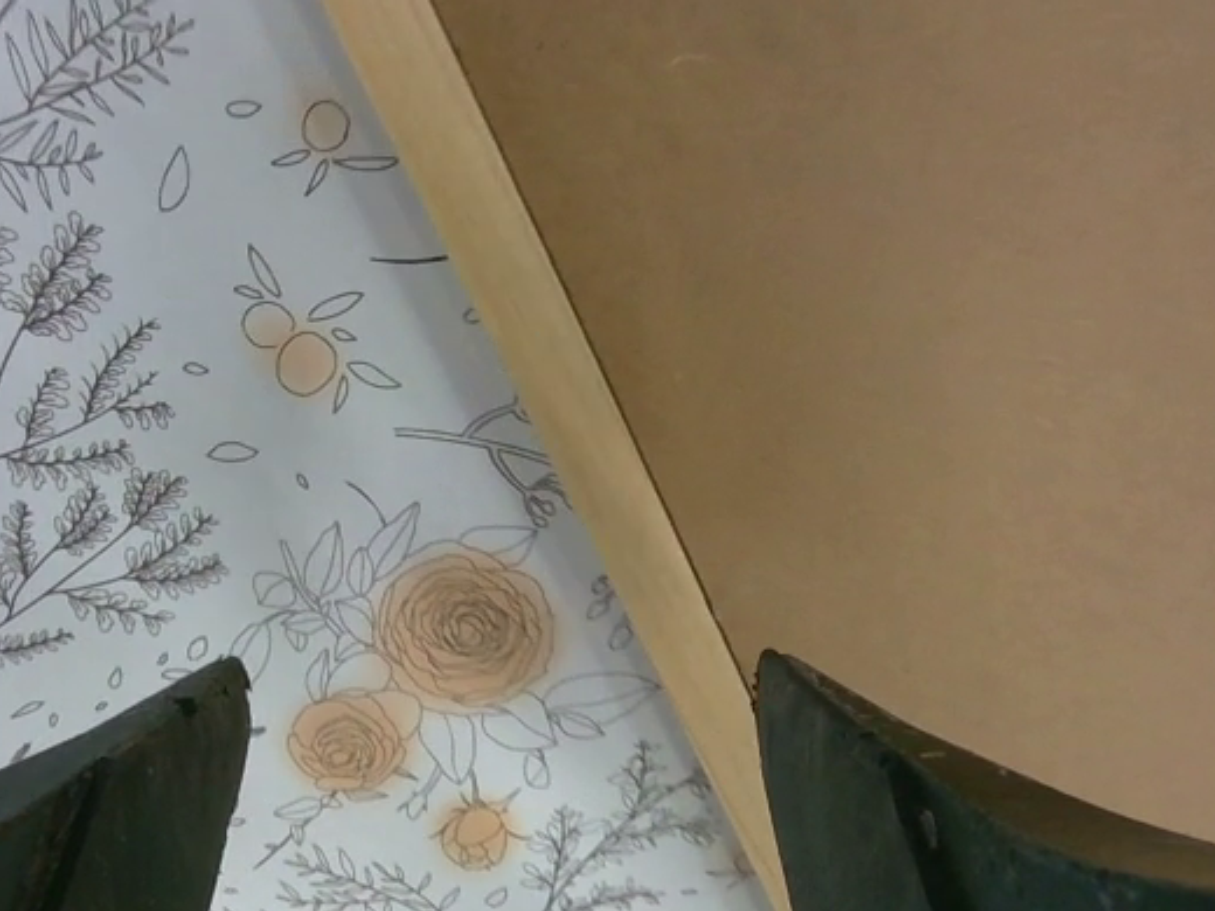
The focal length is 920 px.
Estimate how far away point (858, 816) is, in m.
0.105
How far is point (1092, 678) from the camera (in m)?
0.198
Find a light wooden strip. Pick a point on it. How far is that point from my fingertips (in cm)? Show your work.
Where the fingertips would meet: pixel (499, 684), depth ≈ 14.9 cm
Light wooden strip: pixel (396, 45), depth ≈ 14.4 cm
Ahead = object depth − fingertip depth = 14.4 − 14.9 = -0.5 cm
Right of the fingertips ≈ -1.6 cm
Down from the fingertips ≈ -10.2 cm
Straight-line distance = √(ahead² + right² + down²) = √((-0.5)² + (-1.6)² + (-10.2)²) = 10.3 cm
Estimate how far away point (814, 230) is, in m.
0.162
